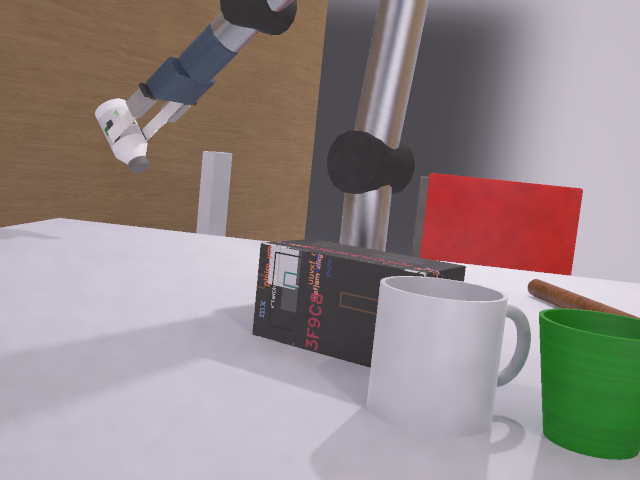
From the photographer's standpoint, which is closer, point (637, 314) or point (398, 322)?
point (398, 322)

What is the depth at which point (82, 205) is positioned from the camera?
4.041 metres

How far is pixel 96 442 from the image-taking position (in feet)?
1.339

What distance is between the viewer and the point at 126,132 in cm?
113.3

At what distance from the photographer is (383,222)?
2.813ft

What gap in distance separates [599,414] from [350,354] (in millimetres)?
221

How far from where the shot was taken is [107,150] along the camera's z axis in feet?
13.574

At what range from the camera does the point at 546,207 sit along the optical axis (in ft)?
6.791

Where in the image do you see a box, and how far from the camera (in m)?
[330, 294], 0.627 m

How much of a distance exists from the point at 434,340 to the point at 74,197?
3803mm

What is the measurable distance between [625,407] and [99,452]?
0.312m

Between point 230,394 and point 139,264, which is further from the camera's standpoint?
point 139,264

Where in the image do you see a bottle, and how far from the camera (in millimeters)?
(127, 140), 1128 millimeters

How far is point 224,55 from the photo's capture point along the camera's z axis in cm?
103.6

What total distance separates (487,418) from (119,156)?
81.6 centimetres

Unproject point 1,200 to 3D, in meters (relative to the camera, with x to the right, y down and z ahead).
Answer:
(-1.565, -0.194, 3.601)

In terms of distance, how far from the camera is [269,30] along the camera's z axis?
102.1cm

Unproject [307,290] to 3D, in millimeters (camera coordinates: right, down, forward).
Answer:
(-11, 44, 640)

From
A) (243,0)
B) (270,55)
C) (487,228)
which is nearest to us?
(243,0)
